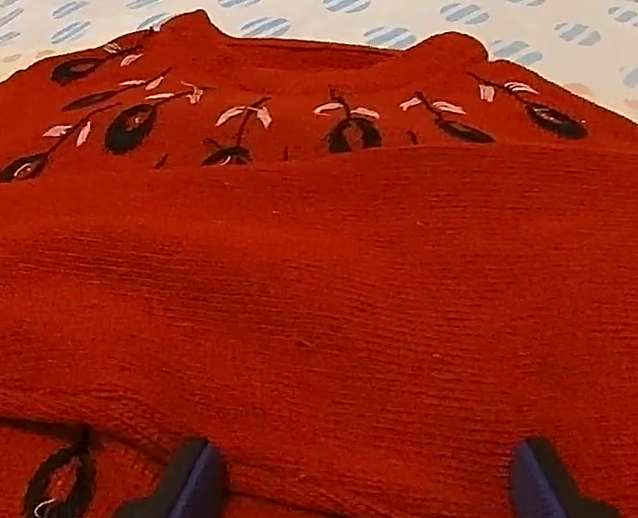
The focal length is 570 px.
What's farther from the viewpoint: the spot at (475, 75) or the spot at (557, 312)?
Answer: the spot at (475, 75)
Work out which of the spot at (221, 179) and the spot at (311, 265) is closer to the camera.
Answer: the spot at (311, 265)
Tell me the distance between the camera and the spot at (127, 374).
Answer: 0.12 m
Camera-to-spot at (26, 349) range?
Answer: 0.13 m
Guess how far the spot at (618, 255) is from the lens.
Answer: 0.14 m
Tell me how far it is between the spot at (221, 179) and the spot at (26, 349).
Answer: 0.08 m
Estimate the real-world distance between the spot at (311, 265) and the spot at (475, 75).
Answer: 0.15 m
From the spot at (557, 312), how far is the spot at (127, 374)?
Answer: 0.10 m
